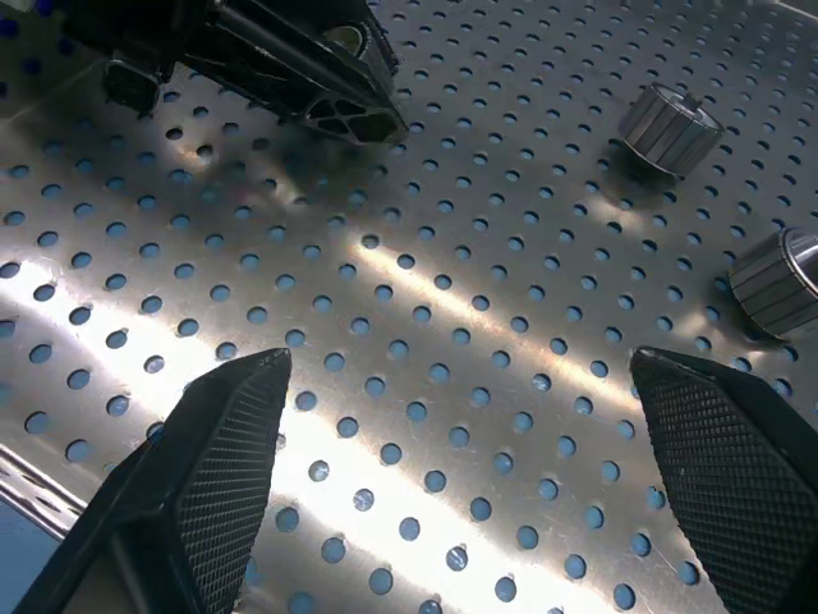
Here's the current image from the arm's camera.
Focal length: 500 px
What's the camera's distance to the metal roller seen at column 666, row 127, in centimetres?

20.8

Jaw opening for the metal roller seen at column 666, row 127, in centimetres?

3.8

